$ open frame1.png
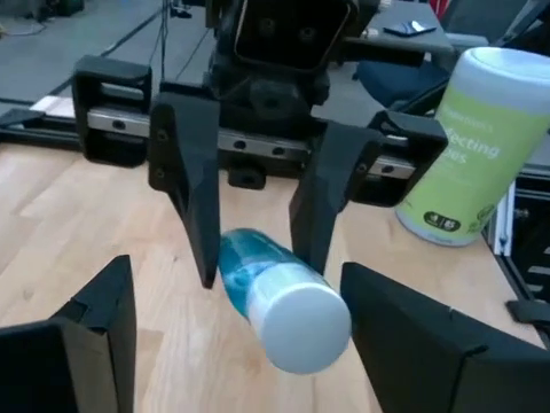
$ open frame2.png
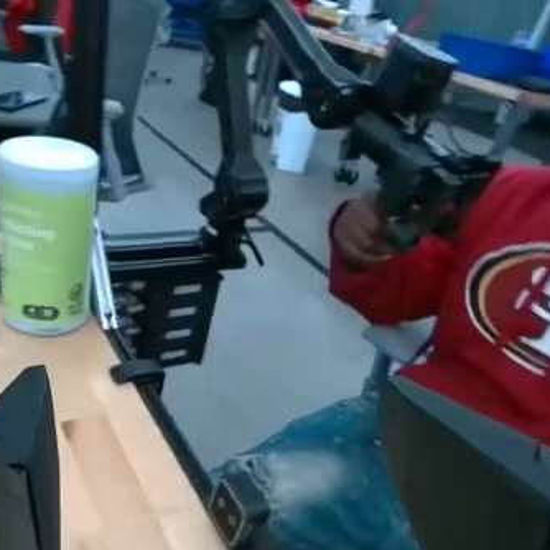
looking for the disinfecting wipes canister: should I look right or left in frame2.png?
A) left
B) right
A
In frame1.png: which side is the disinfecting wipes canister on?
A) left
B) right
B
